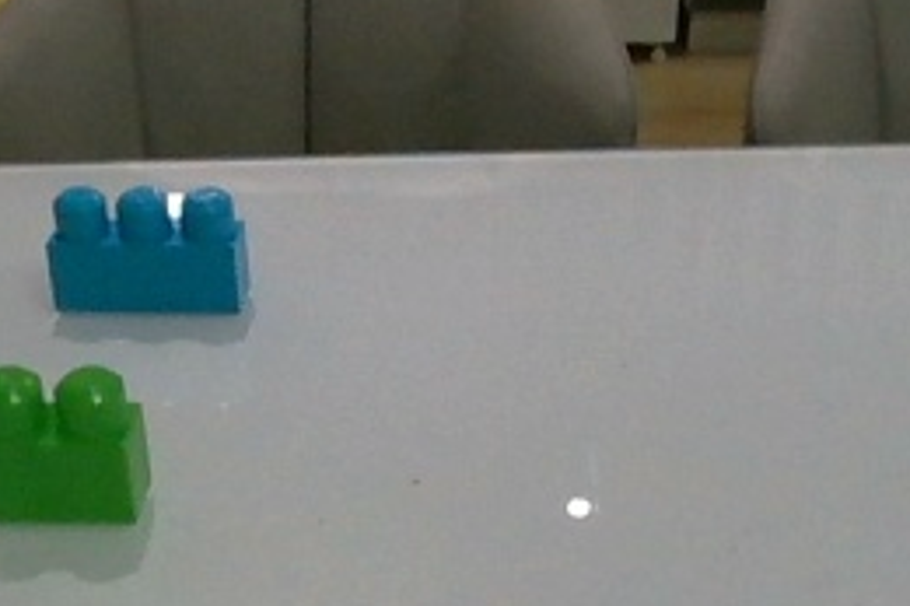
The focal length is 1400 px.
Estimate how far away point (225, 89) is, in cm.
104.5
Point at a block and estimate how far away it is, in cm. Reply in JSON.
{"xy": [138, 260], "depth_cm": 69.2}
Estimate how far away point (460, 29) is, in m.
1.019
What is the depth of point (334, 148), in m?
1.062
